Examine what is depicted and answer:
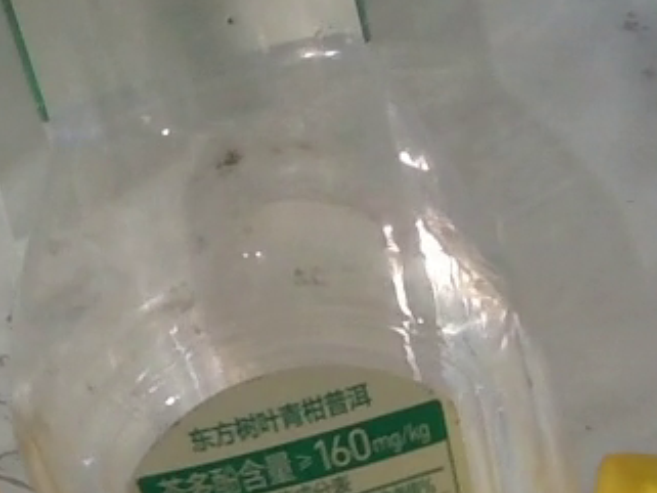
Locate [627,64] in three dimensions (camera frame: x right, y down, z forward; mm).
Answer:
(46, -28, 125)

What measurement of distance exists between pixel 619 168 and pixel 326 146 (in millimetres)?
49

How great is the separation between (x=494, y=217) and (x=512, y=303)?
1.5 cm

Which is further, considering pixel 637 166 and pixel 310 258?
pixel 637 166

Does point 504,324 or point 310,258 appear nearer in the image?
point 310,258

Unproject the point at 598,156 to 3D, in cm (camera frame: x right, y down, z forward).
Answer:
(4.3, -1.5, 13.0)

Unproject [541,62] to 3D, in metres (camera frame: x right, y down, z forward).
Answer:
(0.033, -0.029, 0.124)

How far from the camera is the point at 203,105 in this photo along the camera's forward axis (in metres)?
0.118

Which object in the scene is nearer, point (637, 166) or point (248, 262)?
point (248, 262)

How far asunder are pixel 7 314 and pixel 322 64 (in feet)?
0.213

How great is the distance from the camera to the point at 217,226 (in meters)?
0.111

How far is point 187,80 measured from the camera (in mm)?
120

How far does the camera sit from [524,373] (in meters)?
0.137

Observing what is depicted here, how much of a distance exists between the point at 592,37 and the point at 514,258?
0.122ft

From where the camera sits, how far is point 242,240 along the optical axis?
110 millimetres

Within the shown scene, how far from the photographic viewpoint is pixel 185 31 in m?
0.118

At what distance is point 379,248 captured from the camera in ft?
0.371

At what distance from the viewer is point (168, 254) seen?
0.111 m

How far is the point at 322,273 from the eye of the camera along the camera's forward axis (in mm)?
109
